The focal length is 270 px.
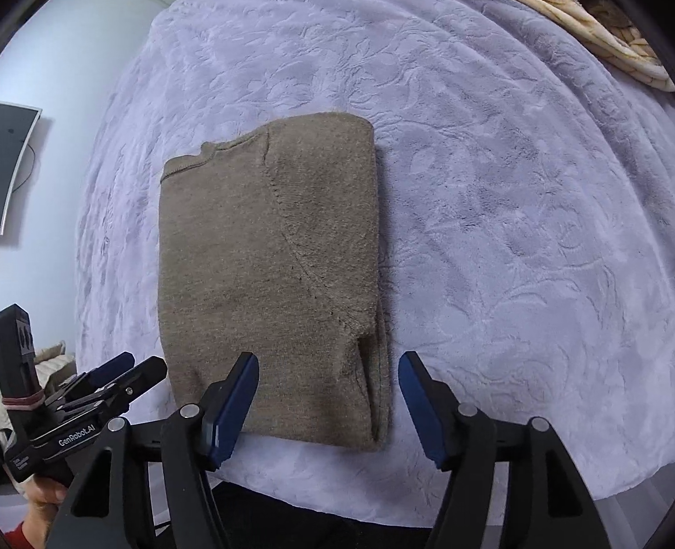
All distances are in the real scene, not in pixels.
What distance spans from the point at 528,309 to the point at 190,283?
0.252 metres

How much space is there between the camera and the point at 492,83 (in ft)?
0.526

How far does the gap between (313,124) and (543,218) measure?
181 millimetres

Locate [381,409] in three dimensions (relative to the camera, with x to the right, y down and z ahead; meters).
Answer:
(0.030, 0.088, 0.161)

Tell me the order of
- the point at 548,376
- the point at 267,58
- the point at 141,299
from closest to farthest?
1. the point at 548,376
2. the point at 267,58
3. the point at 141,299

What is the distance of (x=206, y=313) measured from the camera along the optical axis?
0.192 metres

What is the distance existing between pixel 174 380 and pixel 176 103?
406mm

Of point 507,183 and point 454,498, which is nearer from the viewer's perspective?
point 454,498

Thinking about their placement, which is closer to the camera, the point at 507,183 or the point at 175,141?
the point at 507,183

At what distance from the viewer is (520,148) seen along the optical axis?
0.152 m

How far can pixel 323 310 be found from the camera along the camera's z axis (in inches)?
6.20

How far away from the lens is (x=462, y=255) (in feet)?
0.544

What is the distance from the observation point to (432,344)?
6.57 inches

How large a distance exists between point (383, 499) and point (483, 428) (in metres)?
0.160

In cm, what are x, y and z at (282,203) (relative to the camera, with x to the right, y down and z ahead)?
(-3.7, -4.9, 17.9)

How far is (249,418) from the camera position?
0.176 metres

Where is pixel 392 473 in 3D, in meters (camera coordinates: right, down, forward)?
(0.042, 0.147, 0.158)

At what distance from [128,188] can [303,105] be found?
13.75 inches

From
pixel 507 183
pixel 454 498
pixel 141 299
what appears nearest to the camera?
pixel 454 498

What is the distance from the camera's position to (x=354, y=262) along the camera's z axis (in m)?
0.158

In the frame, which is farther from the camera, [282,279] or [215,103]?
[215,103]

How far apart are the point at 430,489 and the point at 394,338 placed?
12.4 centimetres

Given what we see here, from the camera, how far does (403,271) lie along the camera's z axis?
181 millimetres
